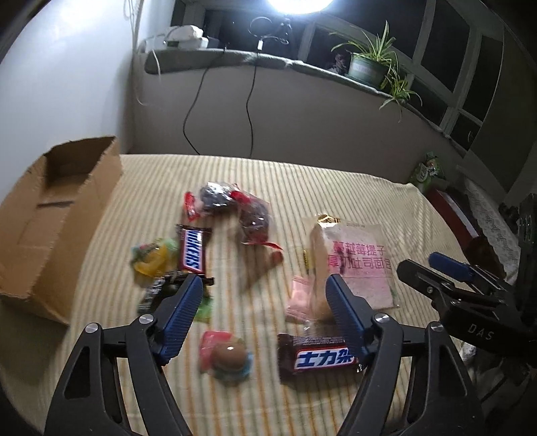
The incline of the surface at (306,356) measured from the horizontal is 10°.
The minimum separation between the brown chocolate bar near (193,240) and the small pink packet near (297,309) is 7.9 cm.
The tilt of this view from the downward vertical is 47°.
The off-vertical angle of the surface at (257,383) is 90°.
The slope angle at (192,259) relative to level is 4°.
